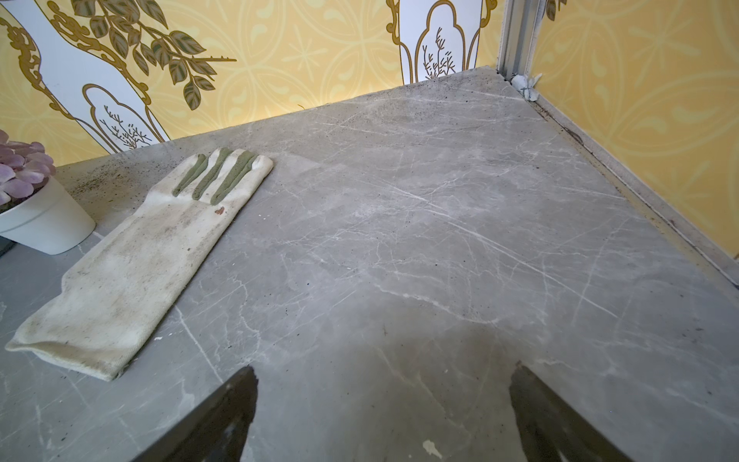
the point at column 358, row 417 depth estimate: 0.148 metres
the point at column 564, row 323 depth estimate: 0.161 metres
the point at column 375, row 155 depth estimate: 0.312 metres
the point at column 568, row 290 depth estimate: 0.174 metres
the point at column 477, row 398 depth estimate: 0.144 metres
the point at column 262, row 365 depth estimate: 0.175 metres
